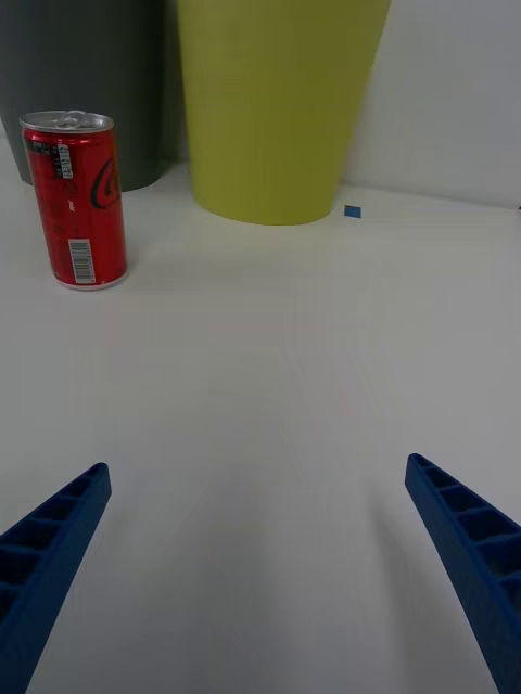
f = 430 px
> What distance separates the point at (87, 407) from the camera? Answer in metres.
0.215m
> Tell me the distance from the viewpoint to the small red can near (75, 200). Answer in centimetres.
25.4cm
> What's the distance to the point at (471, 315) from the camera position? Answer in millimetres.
327mm
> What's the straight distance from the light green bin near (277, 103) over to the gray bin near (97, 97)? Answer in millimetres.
175mm
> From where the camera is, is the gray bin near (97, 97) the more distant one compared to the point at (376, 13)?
yes
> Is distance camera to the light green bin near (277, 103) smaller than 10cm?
no
